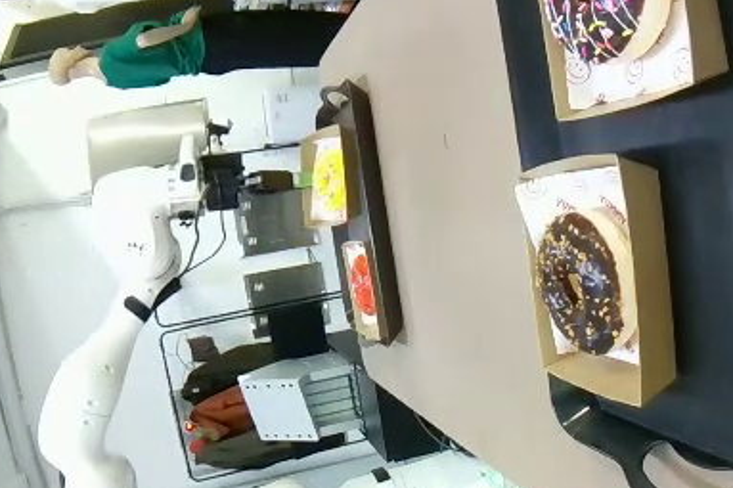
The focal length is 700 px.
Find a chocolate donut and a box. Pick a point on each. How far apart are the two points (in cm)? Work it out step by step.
Chocolate donut: pixel (584, 257), depth ≈ 42.0 cm
Box: pixel (689, 54), depth ≈ 29.5 cm
Offset across the image ≈ 8.9 cm
Depth offset = 42.0 - 29.5 = 12.5 cm
Distance = sqrt(offset across the image^2 + depth offset^2) = sqrt(8.9^2 + 12.5^2) = 15.3 cm
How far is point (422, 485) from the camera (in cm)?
113.2
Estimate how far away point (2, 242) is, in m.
3.660
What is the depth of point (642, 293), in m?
0.381
